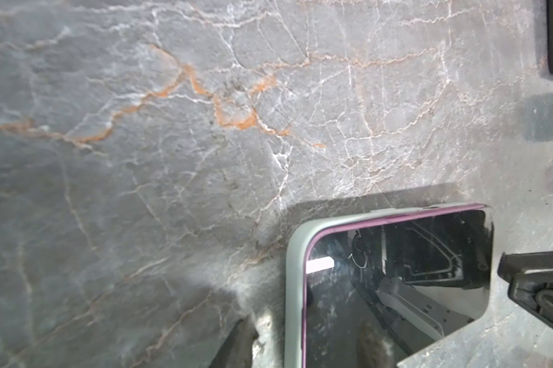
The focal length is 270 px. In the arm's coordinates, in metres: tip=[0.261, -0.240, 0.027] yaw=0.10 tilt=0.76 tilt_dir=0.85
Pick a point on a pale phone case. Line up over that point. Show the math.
Pale phone case: at (293, 315)
Going straight down, the gripper lands at: (281, 316)
Offset right in the picture ≈ 0.003 m
Offset up in the picture ≈ 0.001 m
Picture right, in the arm's axes = (cos(yaw), sin(yaw)) = (cos(0.10), sin(0.10)) = (0.995, 0.100)
Picture up, in the arm's axes = (-sin(yaw), cos(yaw)) = (-0.100, 0.995)
Move = offset right · picture right + offset up · picture up = 0.003 · (0.995, 0.100) + 0.001 · (-0.100, 0.995) = (0.003, 0.001) m
New position = tip + move = (0.261, -0.240) + (0.003, 0.001) = (0.264, -0.239) m
Length of the move = √(0.003² + 0.001²) = 0.003 m
Already lined up (within 0.02 m)? 0.003 < 0.02, so yes
